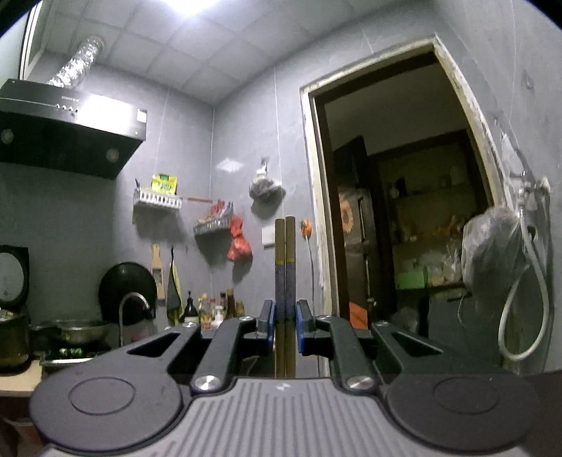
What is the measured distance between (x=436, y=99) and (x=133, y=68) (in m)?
2.081

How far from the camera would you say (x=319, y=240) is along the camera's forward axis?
1.088 meters

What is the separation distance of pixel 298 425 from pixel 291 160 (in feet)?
4.073

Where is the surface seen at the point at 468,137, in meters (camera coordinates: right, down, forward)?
(1.428, -0.814, 1.526)

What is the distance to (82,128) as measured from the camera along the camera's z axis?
668 mm

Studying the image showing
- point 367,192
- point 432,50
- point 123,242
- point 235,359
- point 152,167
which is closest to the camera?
point 235,359

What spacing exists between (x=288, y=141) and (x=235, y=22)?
770 mm

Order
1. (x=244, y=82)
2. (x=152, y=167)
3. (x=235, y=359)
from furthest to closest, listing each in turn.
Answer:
(x=244, y=82), (x=152, y=167), (x=235, y=359)

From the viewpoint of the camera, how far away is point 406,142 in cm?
195.5

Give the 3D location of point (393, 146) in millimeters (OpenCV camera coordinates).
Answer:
(963, -850, 2052)

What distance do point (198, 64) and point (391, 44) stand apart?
112.1 centimetres

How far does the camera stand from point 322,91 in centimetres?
116.6

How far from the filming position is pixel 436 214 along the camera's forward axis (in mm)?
1838

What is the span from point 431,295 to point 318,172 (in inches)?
55.44

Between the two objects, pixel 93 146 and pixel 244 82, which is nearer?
pixel 93 146

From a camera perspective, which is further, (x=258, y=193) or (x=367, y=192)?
(x=367, y=192)

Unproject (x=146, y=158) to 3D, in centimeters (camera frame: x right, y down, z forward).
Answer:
(-77.7, -47.5, 126.8)

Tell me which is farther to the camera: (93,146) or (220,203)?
(220,203)

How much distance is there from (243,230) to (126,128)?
0.783m

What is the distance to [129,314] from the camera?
3.376 feet

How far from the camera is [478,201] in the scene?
1.528 m

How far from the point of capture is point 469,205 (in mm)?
1637

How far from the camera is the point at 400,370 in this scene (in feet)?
0.193
